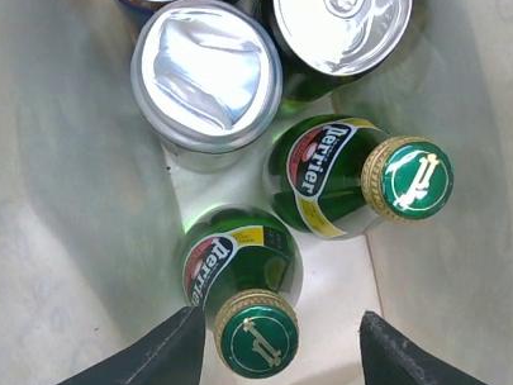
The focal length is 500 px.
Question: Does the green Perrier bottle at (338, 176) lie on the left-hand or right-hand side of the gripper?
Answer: right

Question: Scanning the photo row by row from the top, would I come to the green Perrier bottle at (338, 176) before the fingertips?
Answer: yes

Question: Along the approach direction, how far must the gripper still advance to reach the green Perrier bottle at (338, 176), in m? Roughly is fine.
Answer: 0.07

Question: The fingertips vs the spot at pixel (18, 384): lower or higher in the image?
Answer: higher

